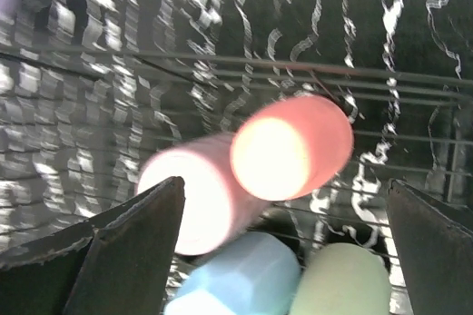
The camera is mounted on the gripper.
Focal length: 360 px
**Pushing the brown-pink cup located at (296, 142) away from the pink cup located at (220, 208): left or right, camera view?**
Right.

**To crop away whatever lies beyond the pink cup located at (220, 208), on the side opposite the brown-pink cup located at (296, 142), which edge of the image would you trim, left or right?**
Left.

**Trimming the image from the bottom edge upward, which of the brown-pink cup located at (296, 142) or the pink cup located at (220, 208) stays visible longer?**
The brown-pink cup.

